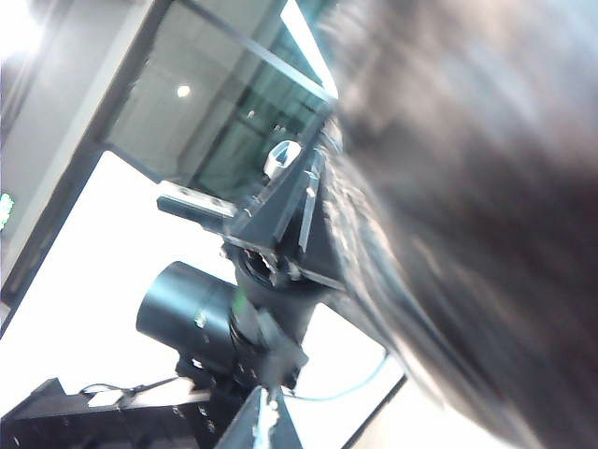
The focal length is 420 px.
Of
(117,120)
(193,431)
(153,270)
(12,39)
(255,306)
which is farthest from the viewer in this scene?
(117,120)

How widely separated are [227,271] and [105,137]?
2.29 m

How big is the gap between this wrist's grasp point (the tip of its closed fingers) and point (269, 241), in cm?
13.1

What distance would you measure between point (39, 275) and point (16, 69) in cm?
209.7

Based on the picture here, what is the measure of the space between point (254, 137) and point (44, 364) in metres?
2.22

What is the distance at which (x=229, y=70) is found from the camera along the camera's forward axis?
2899 mm

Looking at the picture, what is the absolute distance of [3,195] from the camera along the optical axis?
2639 millimetres

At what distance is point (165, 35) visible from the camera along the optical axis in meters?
2.74

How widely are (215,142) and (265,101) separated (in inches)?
18.15

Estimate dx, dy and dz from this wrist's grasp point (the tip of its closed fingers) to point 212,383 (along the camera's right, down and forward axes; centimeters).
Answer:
(-5.7, 7.8, 20.9)

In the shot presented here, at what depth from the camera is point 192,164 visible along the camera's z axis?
10.121ft

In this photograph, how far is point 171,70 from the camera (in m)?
2.83

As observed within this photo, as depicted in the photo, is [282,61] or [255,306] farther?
[282,61]

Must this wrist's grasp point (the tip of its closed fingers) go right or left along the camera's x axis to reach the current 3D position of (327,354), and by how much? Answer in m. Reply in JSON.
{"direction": "right", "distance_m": 0.067}

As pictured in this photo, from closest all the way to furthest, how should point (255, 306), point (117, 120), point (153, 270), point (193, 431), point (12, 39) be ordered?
point (255, 306)
point (193, 431)
point (153, 270)
point (12, 39)
point (117, 120)

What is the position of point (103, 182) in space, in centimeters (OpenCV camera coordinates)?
(-47.4, -9.5, 100.5)

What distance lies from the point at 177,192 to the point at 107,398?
217 millimetres

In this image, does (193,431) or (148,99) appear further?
(148,99)

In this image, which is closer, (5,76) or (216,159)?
(5,76)

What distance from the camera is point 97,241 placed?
3.305ft

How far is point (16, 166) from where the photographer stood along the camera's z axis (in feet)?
8.81

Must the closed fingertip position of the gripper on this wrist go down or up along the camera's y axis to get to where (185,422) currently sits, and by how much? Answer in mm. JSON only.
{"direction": "down", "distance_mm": 107}

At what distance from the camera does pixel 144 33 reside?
2566mm

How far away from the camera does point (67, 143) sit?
104.58 inches

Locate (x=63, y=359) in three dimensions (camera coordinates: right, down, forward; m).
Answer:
(-0.570, 0.322, 1.008)

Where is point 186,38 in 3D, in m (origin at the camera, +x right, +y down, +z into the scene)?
(-0.765, -1.193, 2.765)

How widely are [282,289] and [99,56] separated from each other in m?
2.80
